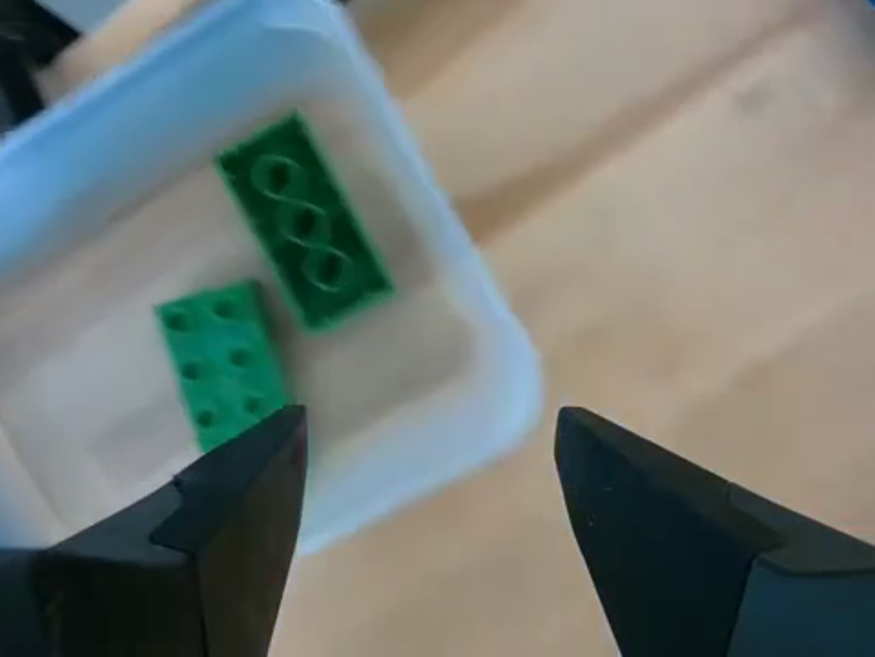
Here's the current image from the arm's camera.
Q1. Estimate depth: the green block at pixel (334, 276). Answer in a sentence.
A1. The camera is separated from the green block at pixel (334, 276) by 19.2cm.

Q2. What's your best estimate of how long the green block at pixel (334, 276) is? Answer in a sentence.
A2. Based on the photo, the length of the green block at pixel (334, 276) is estimated at 6.4cm.

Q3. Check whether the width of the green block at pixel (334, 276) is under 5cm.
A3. yep

